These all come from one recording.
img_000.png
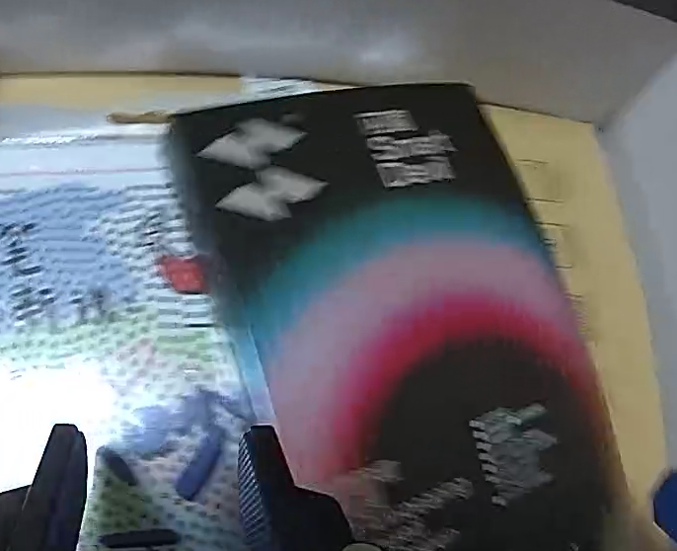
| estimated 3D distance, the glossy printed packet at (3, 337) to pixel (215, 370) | 2.3 inches |
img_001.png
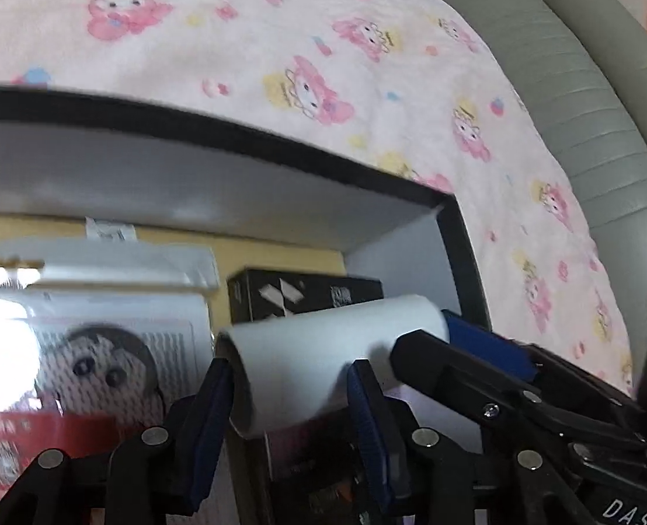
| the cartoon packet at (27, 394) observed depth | 3.4 inches |
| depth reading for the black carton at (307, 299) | 7.2 inches |
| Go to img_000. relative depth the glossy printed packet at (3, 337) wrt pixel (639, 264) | -3.7 inches |
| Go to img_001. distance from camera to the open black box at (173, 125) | 4.0 inches |
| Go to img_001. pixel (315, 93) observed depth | 12.2 inches |
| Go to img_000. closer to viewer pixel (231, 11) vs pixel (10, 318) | pixel (10, 318) |
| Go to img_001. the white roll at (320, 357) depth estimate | 4.8 inches |
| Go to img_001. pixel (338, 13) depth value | 15.5 inches |
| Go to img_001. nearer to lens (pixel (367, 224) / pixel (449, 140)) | pixel (367, 224) |
